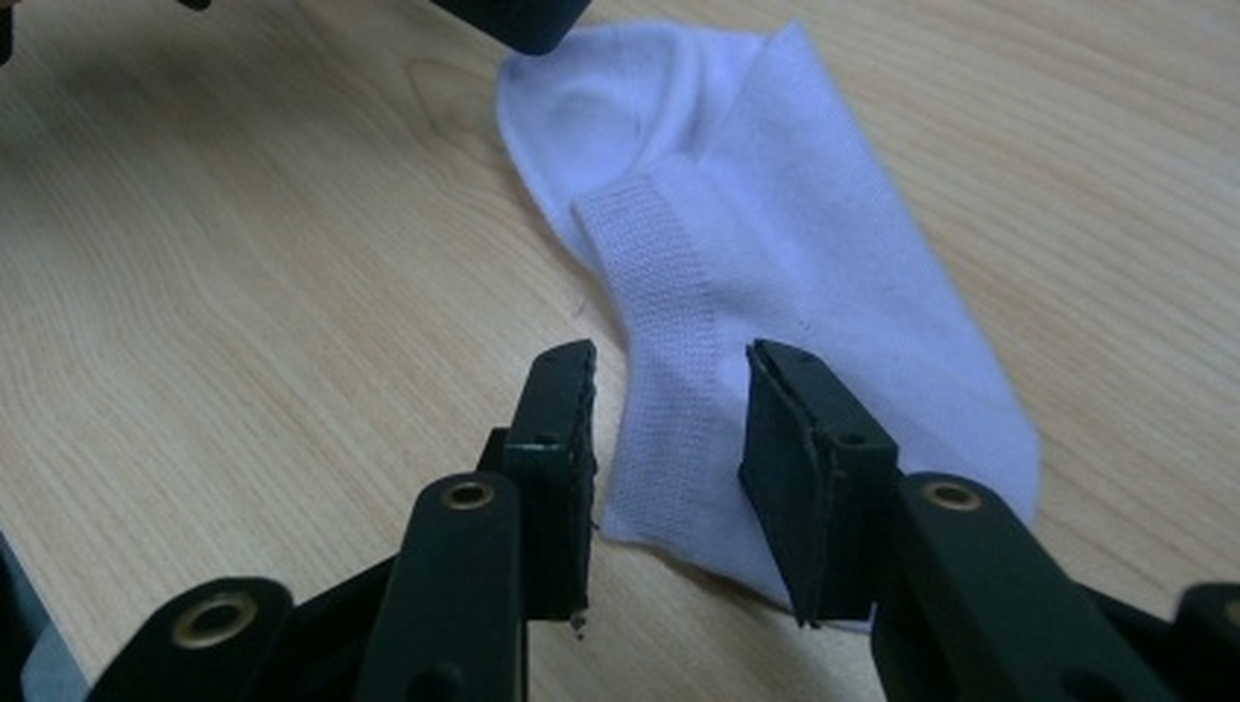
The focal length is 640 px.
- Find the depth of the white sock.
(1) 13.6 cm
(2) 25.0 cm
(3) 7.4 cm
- (1)
